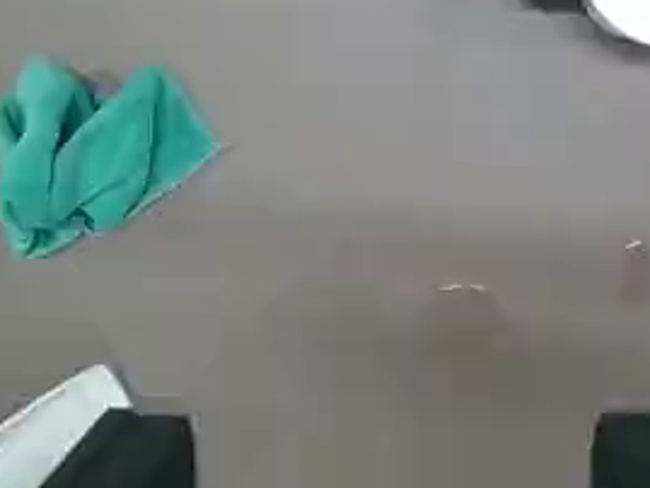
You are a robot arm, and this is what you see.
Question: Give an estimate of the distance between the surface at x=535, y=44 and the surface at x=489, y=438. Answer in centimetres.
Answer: 25.9 centimeters

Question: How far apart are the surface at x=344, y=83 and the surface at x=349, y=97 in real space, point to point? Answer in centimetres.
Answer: 1.0 centimeters

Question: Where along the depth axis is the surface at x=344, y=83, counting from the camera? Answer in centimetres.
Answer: 59.1 centimeters

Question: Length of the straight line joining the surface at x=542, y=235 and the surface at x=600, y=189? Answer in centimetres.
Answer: 4.7 centimeters

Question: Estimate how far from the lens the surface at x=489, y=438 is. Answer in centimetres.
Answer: 62.3 centimeters

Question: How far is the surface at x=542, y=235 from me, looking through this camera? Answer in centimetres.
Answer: 59.0 centimeters

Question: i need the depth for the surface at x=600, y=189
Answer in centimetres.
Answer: 57.9 centimeters

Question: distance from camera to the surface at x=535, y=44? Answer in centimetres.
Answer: 56.7 centimeters

